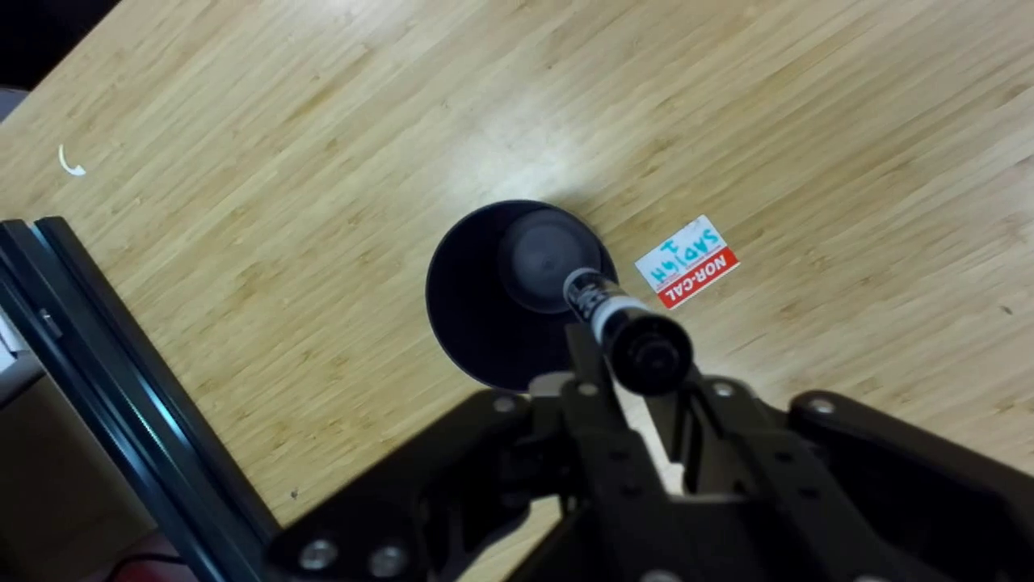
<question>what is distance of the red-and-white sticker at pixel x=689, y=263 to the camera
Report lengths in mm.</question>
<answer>365 millimetres</answer>
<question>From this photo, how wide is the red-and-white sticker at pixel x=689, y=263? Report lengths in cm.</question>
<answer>5.1 centimetres</answer>
